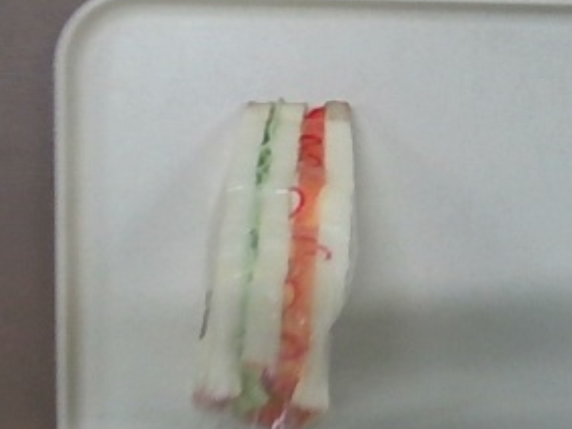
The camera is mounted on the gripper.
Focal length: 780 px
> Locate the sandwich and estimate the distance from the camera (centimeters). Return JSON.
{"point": [278, 264], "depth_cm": 28.0}
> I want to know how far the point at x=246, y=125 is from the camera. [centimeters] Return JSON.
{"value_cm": 34.2}
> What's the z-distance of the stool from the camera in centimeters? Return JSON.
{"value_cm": null}
